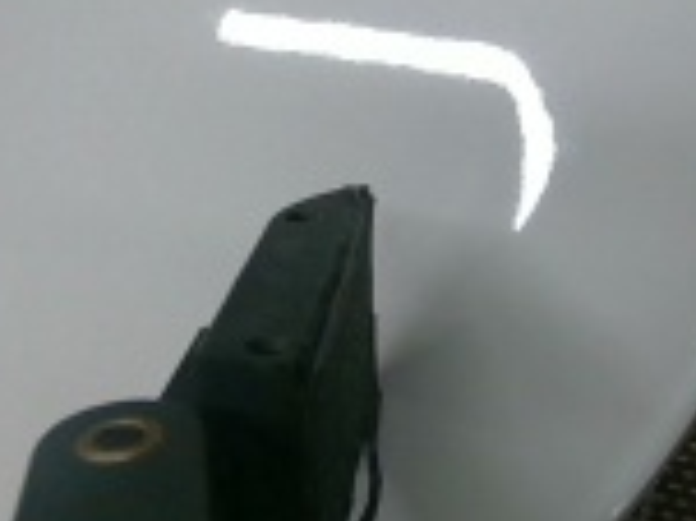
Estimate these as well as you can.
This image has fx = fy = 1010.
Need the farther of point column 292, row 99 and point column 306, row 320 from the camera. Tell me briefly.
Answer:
Point column 292, row 99.
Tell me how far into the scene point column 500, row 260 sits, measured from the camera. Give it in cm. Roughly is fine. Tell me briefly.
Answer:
About 9 centimetres.
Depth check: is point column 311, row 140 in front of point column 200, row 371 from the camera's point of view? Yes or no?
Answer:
no
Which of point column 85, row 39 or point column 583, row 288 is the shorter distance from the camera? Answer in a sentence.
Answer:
The nearer one is point column 583, row 288.
